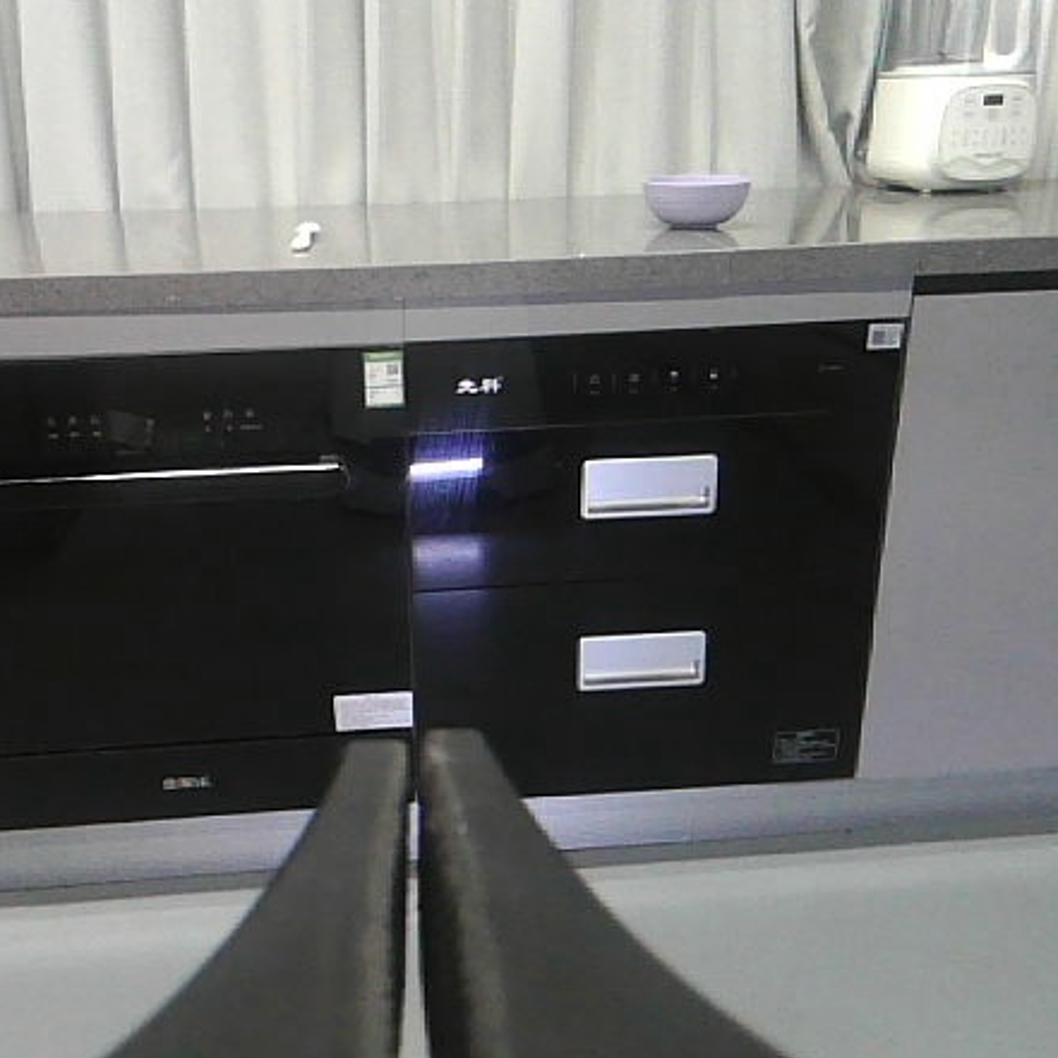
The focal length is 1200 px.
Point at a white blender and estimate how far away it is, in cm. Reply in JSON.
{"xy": [951, 109], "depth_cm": 171.1}
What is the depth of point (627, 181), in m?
1.935
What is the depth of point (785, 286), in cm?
136.0
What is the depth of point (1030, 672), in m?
1.578
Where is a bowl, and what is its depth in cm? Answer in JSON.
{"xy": [684, 200], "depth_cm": 145.6}
